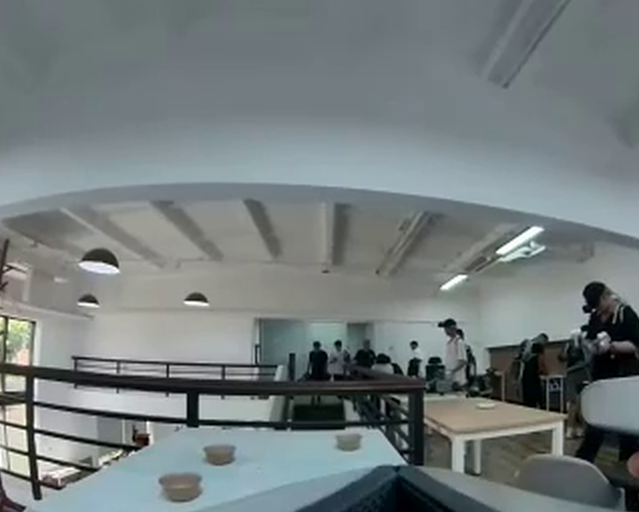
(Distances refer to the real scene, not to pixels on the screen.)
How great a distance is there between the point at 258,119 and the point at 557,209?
2.159m

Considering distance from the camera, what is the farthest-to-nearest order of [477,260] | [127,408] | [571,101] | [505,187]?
[127,408] > [477,260] > [571,101] > [505,187]

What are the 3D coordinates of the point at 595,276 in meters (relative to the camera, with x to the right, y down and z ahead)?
(4.264, 0.112, 3.569)

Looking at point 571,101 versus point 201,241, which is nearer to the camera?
point 571,101

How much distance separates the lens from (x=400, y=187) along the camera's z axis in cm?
183.3

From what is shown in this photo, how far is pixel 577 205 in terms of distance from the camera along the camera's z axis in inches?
71.73

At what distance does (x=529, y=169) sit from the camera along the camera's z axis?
1921 mm

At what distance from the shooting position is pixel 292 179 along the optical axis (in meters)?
1.856

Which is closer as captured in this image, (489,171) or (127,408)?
(489,171)

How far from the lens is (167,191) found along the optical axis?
6.363 ft

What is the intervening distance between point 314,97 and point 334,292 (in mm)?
4962

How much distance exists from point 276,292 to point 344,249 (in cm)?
173.2

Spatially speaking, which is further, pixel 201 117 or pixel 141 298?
pixel 141 298

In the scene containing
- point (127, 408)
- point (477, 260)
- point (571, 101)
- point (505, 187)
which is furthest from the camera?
point (127, 408)

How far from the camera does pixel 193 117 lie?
2.081 metres

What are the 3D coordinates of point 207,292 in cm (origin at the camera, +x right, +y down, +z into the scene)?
(-245.4, 73.3, 672.2)

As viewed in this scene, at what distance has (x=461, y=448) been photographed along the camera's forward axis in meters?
1.225

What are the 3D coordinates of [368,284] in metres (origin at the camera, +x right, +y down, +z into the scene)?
(1.080, 0.613, 6.720)

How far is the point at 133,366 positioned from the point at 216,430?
20.916 feet

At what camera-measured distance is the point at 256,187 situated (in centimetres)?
188.7

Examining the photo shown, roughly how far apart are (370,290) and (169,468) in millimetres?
6092

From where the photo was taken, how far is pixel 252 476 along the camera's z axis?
766 mm

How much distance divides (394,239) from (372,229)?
21.99 inches
